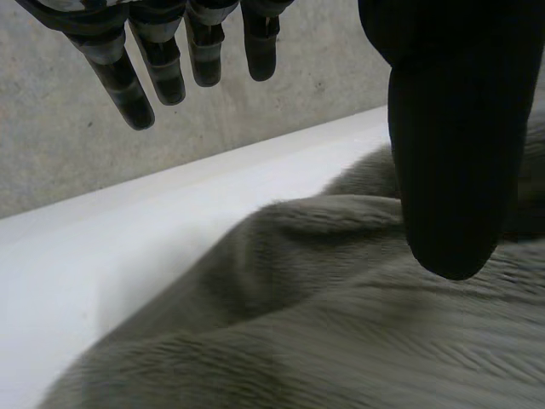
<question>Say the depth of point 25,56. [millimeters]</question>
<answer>The depth is 453 millimeters.</answer>
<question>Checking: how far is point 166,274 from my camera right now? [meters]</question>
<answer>The depth is 0.23 meters.</answer>
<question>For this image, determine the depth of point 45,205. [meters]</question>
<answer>Looks like 0.51 meters.</answer>
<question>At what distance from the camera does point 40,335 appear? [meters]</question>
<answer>Point 40,335 sits about 0.19 meters away.</answer>
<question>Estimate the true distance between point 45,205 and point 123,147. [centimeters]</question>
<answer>Roughly 14 centimeters in a straight line.</answer>
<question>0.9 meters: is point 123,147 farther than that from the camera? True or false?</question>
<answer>False</answer>
